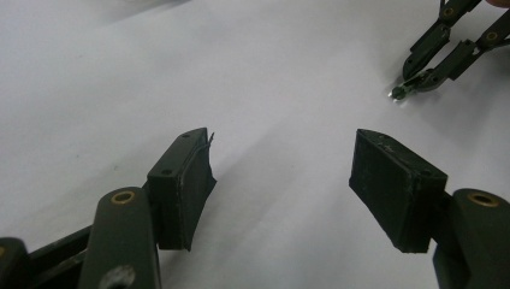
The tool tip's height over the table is 2.8 centimeters.
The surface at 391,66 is 0.0 centimeters above the table.
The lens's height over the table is 12.2 centimeters.
